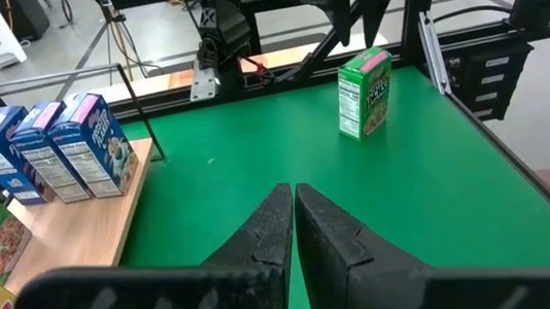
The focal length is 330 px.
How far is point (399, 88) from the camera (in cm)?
60.9
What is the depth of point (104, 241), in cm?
39.9
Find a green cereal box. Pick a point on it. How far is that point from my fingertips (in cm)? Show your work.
Where the fingertips would meet: at (293, 197), depth ≈ 11.0 cm
Green cereal box: at (364, 74), depth ≈ 44.6 cm
Ahead = object depth - fingertip depth = 44.6 - 11.0 = 33.6 cm
Right of the fingertips ≈ 12.6 cm
Down from the fingertips ≈ -10.5 cm
Distance = √(ahead² + right² + down²) = √(33.6² + 12.6² + (-10.5)²) = 37.4 cm
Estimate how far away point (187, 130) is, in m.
0.616
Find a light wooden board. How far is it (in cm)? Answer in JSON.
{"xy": [79, 230], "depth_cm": 42.0}
